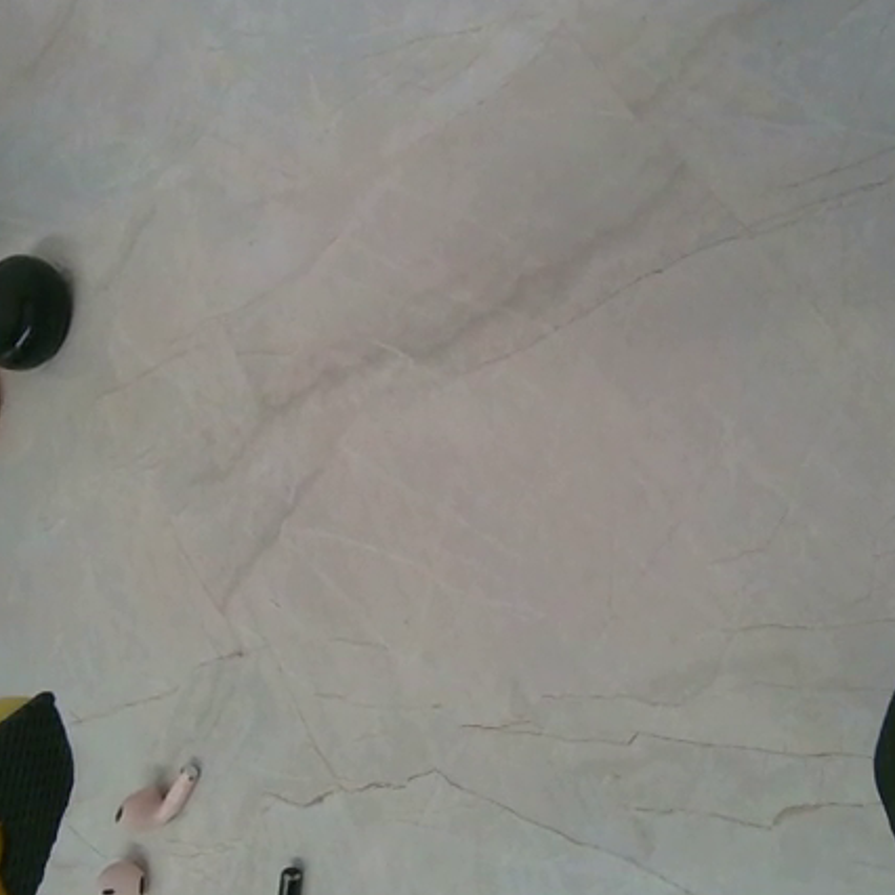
Prompt: Checking alignment with the glossy black puck at (22,316): does the arm go left or right?
Response: left

Prompt: How far ahead along the tool axis is the glossy black puck at (22,316) from the TCP? In cm, please.
Response: 25.5

Prompt: Vertical misalignment, gripper frame, to the earbud at (148,809): how much and which way? In cm, please.
Response: down by 17.0

Prompt: Do you need to move left to be aligned with the earbud at (148,809)?
Response: yes

Prompt: What is the projected distance from the fingertips to the earbud at (148,809) along the approach direction? In cm, please.
Response: 12.5

